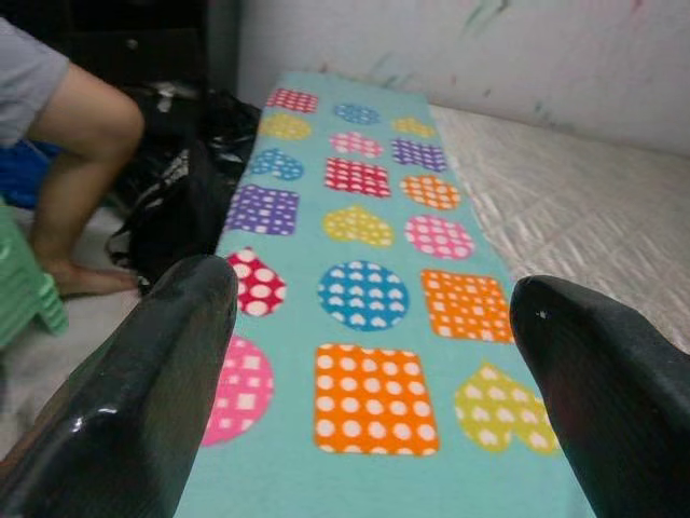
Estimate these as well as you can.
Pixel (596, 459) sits 7.1 cm from the camera.
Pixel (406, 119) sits 123.4 cm from the camera.
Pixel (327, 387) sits 50.4 cm from the camera.
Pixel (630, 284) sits 81.4 cm from the camera.
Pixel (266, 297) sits 59.6 cm from the camera.
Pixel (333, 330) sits 57.4 cm from the camera.
